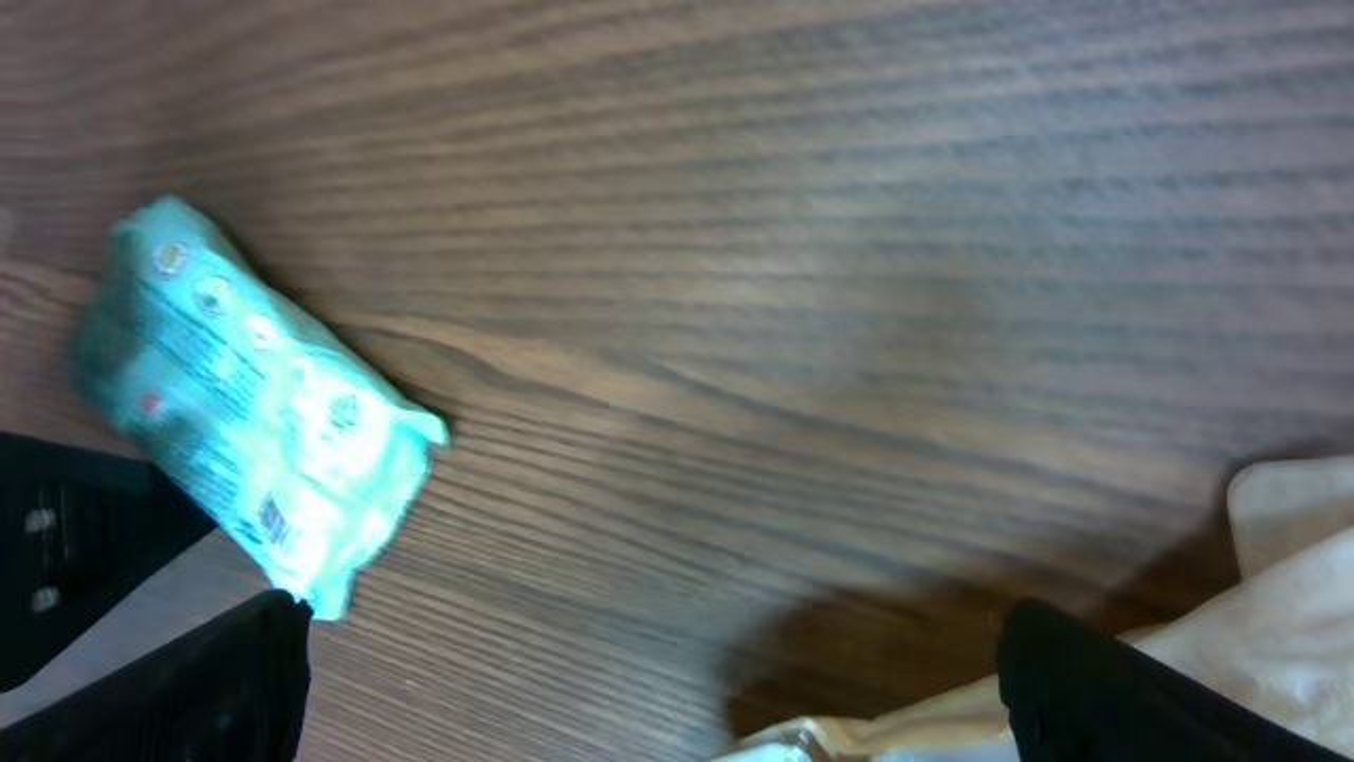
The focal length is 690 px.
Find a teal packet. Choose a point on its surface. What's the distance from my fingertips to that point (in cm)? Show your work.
Where the fingertips would meet: at (669, 630), depth ≈ 9.5 cm
Teal packet: at (276, 426), depth ≈ 20.6 cm
Ahead = object depth − fingertip depth = 20.6 − 9.5 = 11.1 cm
Right of the fingertips ≈ -11.9 cm
Down from the fingertips ≈ -2.0 cm
Total distance = √(ahead² + right² + down²) = √(11.1² + (-11.9)² + (-2.0)²) = 16.4 cm
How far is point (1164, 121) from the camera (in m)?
0.145
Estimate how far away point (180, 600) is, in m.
0.256
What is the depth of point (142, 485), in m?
0.213
